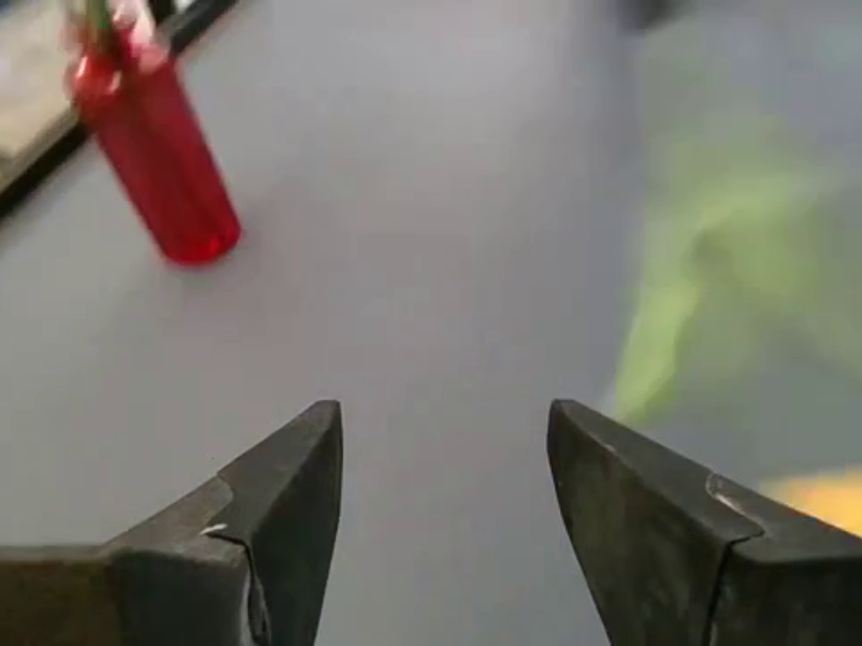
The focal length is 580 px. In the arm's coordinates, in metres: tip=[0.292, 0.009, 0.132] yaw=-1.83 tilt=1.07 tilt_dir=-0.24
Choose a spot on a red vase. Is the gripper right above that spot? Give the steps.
Red vase: at (124, 87)
Where the gripper would land: (441, 628)
Gap right in the picture ≈ -0.135 m
Gap up in the picture ≈ 0.205 m
Picture right, in the arm's axes = (cos(yaw), sin(yaw)) = (cos(-1.83), sin(-1.83)) = (-0.256, -0.967)
Picture up, in the arm's axes = (-sin(yaw), cos(yaw)) = (0.967, -0.256)
Move = gap right · picture right + gap up · picture up = -0.135 · (-0.256, -0.967) + 0.205 · (0.967, -0.256) = (0.233, 0.078) m
Target = tip + move = (0.292, 0.009) + (0.233, 0.078) = (0.525, 0.087) m
Distance to move = √(0.233² + 0.078²) = 0.246 m
Lined up (within 0.02 m)? 0.246 ≥ 0.02, so no
